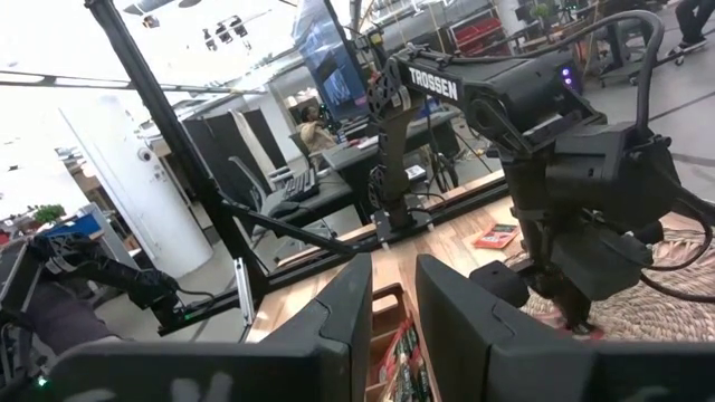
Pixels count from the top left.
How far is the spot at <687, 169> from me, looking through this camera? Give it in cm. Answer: 217.8cm.
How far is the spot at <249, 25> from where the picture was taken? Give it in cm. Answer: 449.5cm.
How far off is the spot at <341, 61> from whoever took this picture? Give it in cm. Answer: 119.6cm.
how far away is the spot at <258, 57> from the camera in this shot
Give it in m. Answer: 4.645m.
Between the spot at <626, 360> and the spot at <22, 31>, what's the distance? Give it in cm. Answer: 446.9cm.
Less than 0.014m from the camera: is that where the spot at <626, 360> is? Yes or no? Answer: No.
